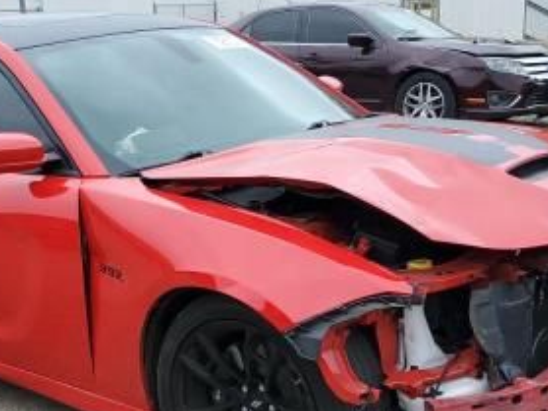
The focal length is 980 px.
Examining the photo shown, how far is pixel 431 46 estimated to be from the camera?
10.7 m

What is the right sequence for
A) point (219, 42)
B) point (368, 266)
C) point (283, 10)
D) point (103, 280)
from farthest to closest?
point (283, 10) → point (219, 42) → point (103, 280) → point (368, 266)

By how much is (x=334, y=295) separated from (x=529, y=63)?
8372 millimetres

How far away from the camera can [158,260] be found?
3147 mm

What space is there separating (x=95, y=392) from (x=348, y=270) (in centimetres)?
120

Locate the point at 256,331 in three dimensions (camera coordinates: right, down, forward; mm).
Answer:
(-53, 381, 2972)

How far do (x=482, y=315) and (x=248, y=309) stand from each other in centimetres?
68

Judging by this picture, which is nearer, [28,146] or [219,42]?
[28,146]

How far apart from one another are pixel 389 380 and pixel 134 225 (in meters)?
0.98

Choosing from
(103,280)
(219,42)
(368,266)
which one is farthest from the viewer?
(219,42)

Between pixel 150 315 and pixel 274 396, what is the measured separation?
0.50 metres

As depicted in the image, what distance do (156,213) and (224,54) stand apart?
1.34 metres

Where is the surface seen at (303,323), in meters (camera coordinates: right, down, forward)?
(0.08, 0.33, 2.75)

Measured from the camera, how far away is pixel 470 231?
2.86 meters

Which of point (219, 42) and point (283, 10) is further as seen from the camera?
point (283, 10)

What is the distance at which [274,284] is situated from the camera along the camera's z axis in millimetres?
2865

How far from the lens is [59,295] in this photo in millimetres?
3470

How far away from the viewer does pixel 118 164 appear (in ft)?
11.4

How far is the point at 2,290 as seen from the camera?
366cm

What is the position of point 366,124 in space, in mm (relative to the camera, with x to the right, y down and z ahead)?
(360, -313, 3976)

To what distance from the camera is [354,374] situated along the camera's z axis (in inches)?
111

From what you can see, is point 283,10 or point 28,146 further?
point 283,10

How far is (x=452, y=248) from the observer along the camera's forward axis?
3077 millimetres
